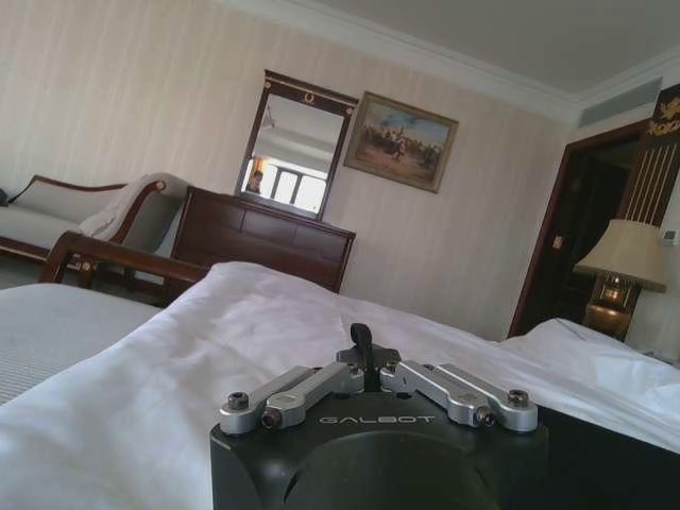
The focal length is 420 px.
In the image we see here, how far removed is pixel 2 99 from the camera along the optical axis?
9.925ft

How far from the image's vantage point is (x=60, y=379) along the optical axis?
0.35m

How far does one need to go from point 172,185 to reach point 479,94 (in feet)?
8.18

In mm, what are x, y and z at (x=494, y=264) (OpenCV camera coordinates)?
(1280, 27, 3530)

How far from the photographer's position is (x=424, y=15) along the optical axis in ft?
9.72

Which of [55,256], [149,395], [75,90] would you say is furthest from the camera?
[75,90]

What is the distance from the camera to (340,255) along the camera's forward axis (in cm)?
290.2

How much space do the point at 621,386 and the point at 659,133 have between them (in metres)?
2.22

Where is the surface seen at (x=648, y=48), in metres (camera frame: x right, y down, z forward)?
(1.939, -1.348, 2.643)

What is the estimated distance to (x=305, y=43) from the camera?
3238mm

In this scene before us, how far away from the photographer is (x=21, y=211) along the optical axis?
2.70 metres

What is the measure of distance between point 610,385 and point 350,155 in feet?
8.59

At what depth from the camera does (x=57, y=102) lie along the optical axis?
307.2 cm

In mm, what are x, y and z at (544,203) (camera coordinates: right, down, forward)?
(1709, -486, 3538)

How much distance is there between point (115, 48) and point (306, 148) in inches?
62.57

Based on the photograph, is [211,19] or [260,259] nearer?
[260,259]

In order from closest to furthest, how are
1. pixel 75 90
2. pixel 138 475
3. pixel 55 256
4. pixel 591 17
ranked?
1. pixel 138 475
2. pixel 55 256
3. pixel 591 17
4. pixel 75 90

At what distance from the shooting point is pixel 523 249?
3.55m

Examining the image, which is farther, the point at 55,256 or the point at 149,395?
the point at 55,256

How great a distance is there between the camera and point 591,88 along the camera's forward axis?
3269mm

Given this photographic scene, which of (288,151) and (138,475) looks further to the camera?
(288,151)

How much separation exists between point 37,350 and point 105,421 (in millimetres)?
596

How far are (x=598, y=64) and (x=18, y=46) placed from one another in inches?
164.00
